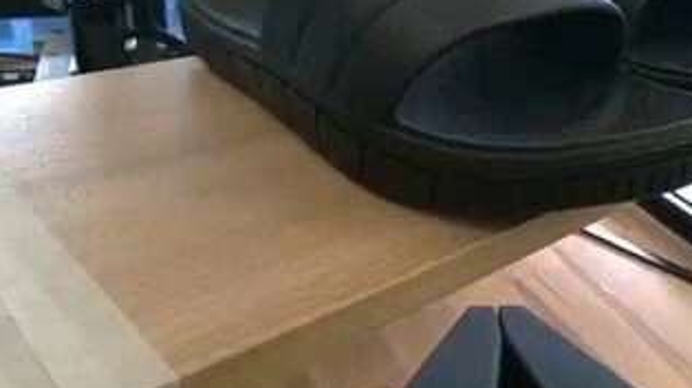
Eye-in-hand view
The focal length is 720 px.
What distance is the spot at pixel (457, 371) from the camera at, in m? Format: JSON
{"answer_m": 0.080}

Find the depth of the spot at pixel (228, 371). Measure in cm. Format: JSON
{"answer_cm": 14.5}

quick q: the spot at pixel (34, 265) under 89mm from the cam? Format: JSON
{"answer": false}

